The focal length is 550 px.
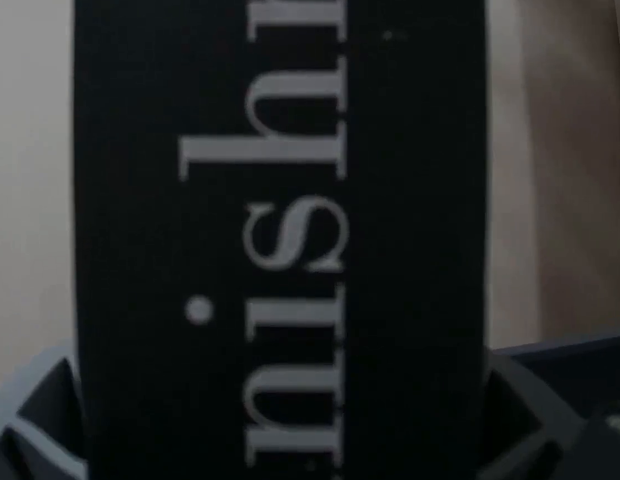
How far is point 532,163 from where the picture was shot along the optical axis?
156.5cm

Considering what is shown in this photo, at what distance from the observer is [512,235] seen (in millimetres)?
1588

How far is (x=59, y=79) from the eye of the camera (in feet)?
4.550

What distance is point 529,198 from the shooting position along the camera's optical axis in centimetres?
157.9

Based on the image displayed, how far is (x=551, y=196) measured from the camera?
1584 millimetres

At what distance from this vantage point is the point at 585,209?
1.601 m

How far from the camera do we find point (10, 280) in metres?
1.459

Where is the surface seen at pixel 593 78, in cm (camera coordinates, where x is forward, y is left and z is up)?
(154.8, -85.1, 46.7)

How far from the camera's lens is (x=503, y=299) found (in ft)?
5.288

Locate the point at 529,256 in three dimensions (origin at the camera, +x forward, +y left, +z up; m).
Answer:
(1.602, -0.646, -0.056)

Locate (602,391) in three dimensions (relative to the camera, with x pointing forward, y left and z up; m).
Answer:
(0.334, -0.180, -0.095)

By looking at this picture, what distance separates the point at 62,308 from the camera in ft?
4.868
